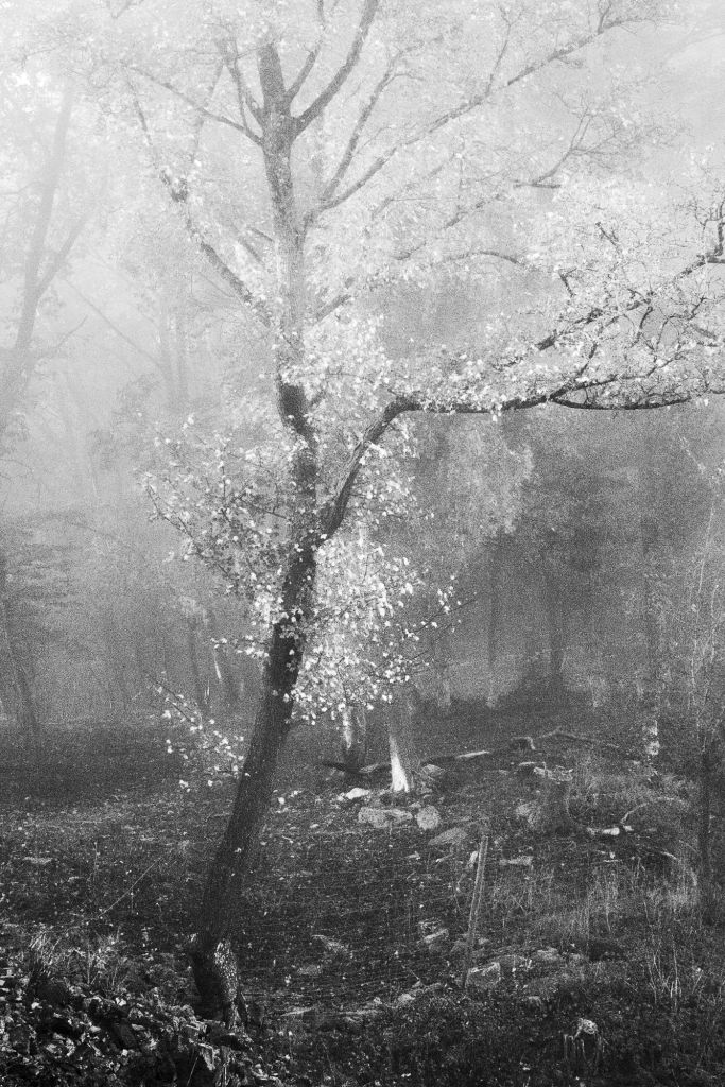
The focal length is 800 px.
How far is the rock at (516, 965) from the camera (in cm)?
955.5
